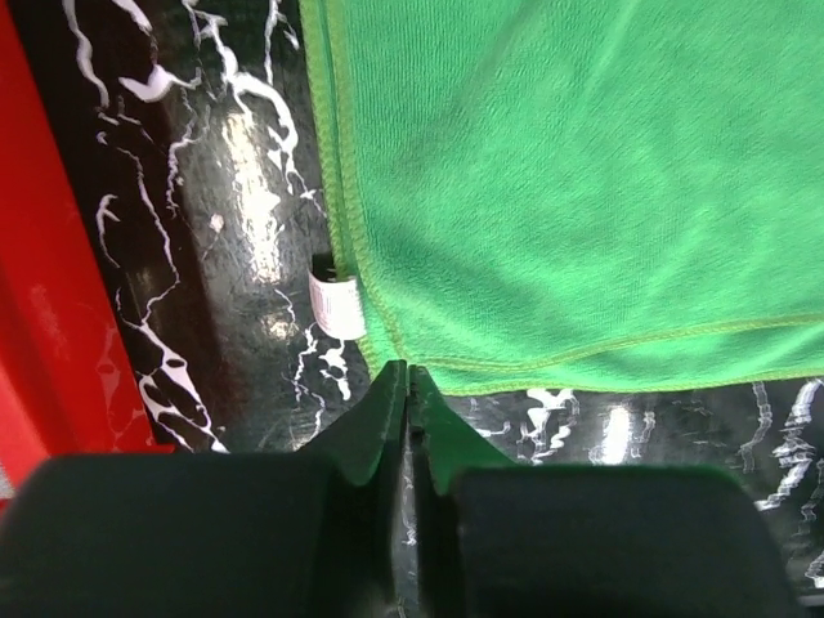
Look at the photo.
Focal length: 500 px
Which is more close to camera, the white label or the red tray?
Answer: the red tray
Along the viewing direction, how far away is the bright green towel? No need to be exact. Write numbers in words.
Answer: seven inches
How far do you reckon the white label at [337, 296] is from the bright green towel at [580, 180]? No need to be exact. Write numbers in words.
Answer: four inches
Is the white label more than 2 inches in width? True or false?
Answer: false
